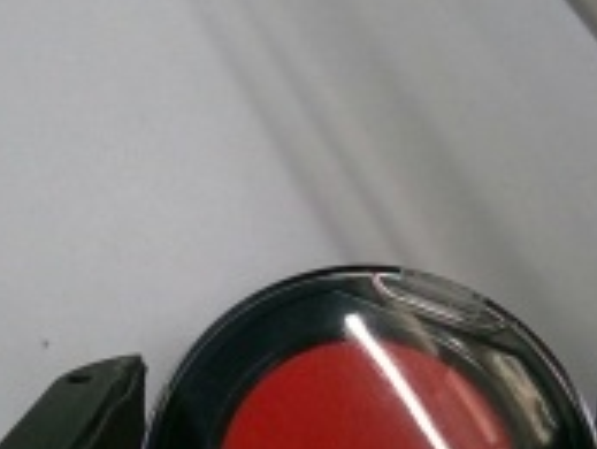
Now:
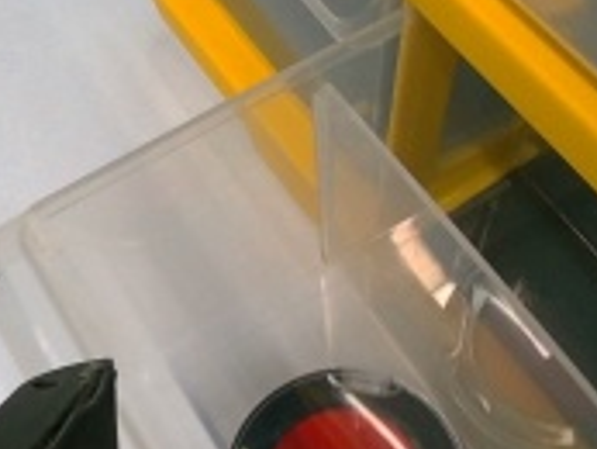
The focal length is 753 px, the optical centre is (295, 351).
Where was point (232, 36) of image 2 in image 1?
out of view
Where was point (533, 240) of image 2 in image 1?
out of view
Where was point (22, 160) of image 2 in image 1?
out of view
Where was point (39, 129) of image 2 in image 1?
out of view
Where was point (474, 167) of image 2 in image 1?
out of view
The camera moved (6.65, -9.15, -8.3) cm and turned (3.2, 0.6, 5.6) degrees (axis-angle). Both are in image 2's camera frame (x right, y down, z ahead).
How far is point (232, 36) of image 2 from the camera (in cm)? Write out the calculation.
In image 1: out of view, so can't triangulate
Estimated depth ≈ 26.3 cm
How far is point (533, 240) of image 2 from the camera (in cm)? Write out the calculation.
In image 1: out of view, so can't triangulate
Estimated depth ≈ 24.3 cm
